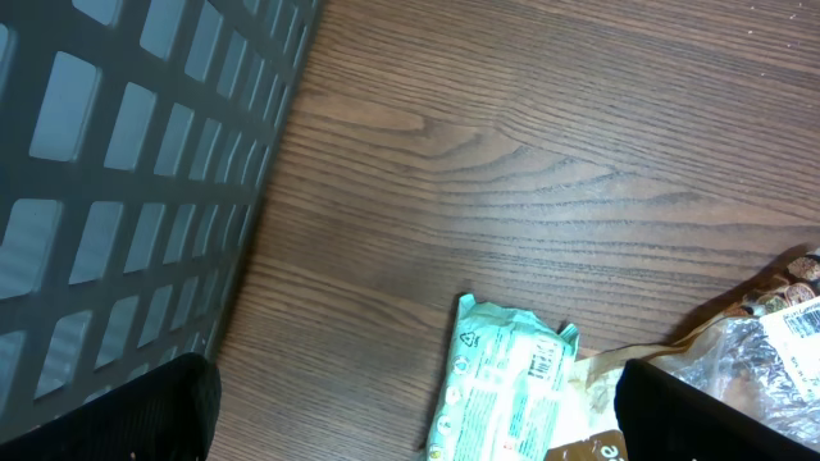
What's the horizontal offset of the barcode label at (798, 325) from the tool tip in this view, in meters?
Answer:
right 0.220
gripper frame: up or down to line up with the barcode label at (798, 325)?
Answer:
down
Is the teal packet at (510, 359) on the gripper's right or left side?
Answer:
right
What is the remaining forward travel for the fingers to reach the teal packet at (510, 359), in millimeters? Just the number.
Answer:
126
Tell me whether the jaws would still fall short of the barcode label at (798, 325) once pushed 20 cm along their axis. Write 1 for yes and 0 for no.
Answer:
0
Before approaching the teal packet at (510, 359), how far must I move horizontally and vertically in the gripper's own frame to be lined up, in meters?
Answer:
right 0.062 and down 0.112
